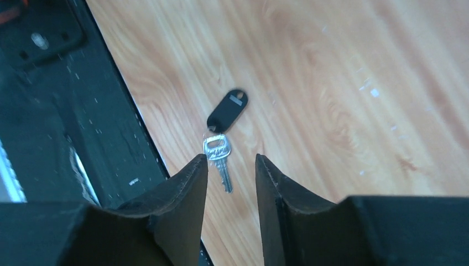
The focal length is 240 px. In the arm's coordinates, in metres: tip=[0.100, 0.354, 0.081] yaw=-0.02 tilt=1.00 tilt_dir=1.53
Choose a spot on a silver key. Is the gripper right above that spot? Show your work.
Silver key: at (219, 155)
Spot straight below the gripper: (223, 160)
Gap right in the image ≈ -0.004 m
Gap up in the image ≈ 0.004 m
Image right, in the arm's axes = (cos(yaw), sin(yaw)) = (cos(-0.02), sin(-0.02)) = (1.000, -0.020)
Image up, in the arm's axes = (-sin(yaw), cos(yaw)) = (0.020, 1.000)
Move = gap right × image right + gap up × image up = -0.004 × (1.000, -0.020) + 0.004 × (0.020, 1.000) = (-0.004, 0.004) m
Target = tip + move = (0.100, 0.354) + (-0.004, 0.004) = (0.096, 0.358) m
Length of the move = √((-0.004)² + 0.004²) = 0.006 m
Lined up (within 0.02 m)? 0.006 < 0.02, so yes
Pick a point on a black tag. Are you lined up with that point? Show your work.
Black tag: at (228, 110)
Spot straight below the gripper: (223, 160)
Gap right in the image ≈ 0.004 m
Gap up in the image ≈ 0.047 m
Image right, in the arm's axes = (cos(yaw), sin(yaw)) = (cos(-0.02), sin(-0.02)) = (1.000, -0.020)
Image up, in the arm's axes = (-sin(yaw), cos(yaw)) = (0.020, 1.000)
Move = gap right × image right + gap up × image up = 0.004 × (1.000, -0.020) + 0.047 × (0.020, 1.000) = (0.005, 0.047) m
Target = tip + move = (0.100, 0.354) + (0.005, 0.047) = (0.105, 0.401) m
Length of the move = √(0.005² + 0.047²) = 0.047 m
Lined up (within 0.02 m)? 0.047 ≥ 0.02, so no
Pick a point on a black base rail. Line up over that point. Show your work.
Black base rail: at (50, 111)
Spot straight below the gripper: (223, 160)
Gap right in the image ≈ -0.159 m
Gap up in the image ≈ 0.045 m
Image right, in the arm's axes = (cos(yaw), sin(yaw)) = (cos(-0.02), sin(-0.02)) = (1.000, -0.020)
Image up, in the arm's axes = (-sin(yaw), cos(yaw)) = (0.020, 1.000)
Move = gap right × image right + gap up × image up = -0.159 × (1.000, -0.020) + 0.045 × (0.020, 1.000) = (-0.158, 0.048) m
Target = tip + move = (0.100, 0.354) + (-0.158, 0.048) = (-0.058, 0.402) m
Length of the move = √((-0.158)² + 0.048²) = 0.165 m
Lined up to begin with (within 0.02 m)? 0.165 ≥ 0.02, so no
